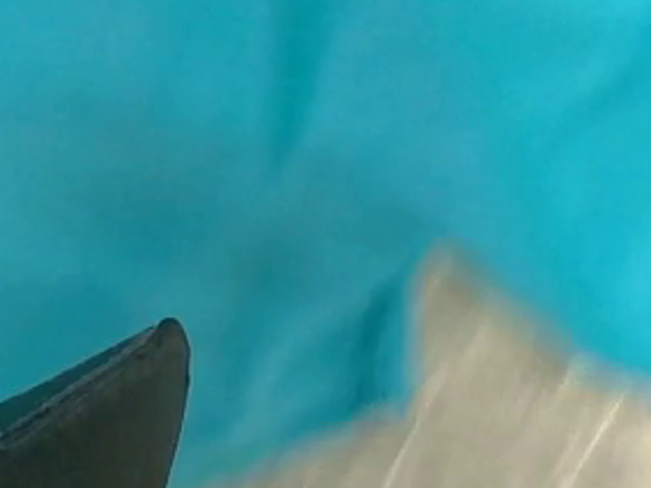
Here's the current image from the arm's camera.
### I want to know how far the surface at <477, 440> is from the camera.
0.305 m.

### I want to know how far the surface at <498, 136> is from the camera.
0.281 m.

### I want to know how far the surface at <599, 473> is from the camera.
0.333 m.

### I want to know how far the surface at <346, 436> is from the camera.
0.283 m.

